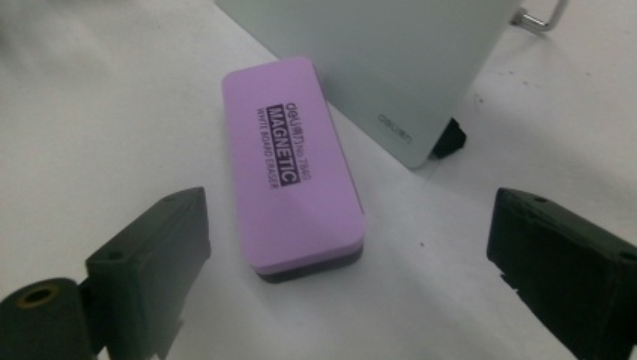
the purple whiteboard eraser at pixel (301,221) width (real): 5 cm.
real length of the purple whiteboard eraser at pixel (301,221): 11 cm.
